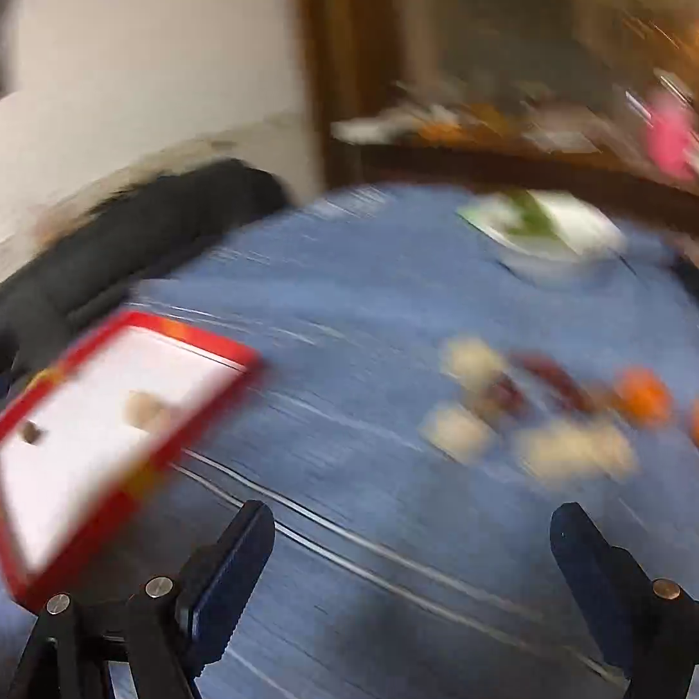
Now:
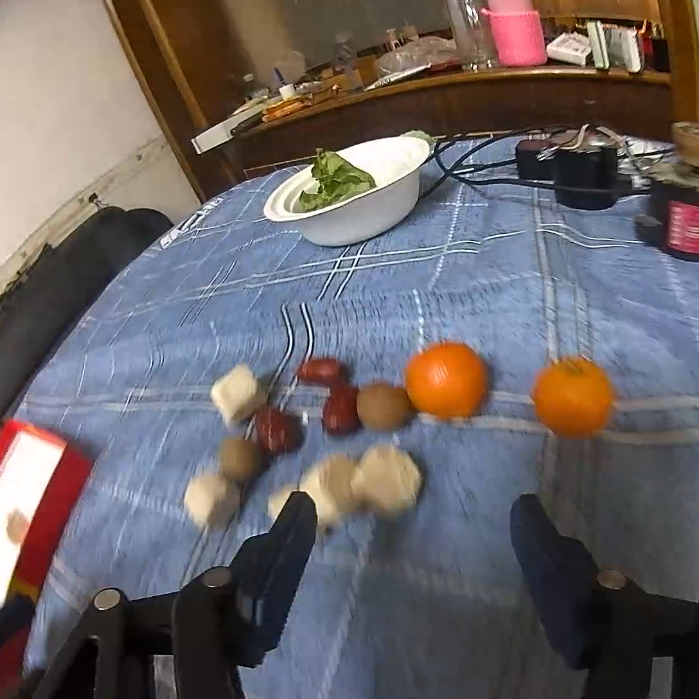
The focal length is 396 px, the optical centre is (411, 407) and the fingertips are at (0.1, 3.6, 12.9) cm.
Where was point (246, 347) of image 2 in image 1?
[461, 331]
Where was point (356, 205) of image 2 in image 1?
[555, 257]
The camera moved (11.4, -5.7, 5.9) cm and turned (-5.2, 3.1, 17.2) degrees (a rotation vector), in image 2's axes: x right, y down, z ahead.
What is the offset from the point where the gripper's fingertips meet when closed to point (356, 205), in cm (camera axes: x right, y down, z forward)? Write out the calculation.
Same point in image 1: (555, 257)
Lens distortion: too large to triangulate
Depth by eye ≈ 26.3 cm
Right of the camera ≈ -4.0 cm
Down from the camera ≈ -14.9 cm
Offset = (right, down, depth) − fingertips = (-4.0, -14.9, 26.3) − (0.1, 3.6, 12.9) = (-4.1, -18.5, 13.4) cm
Would closing now pinch that exact spot? no
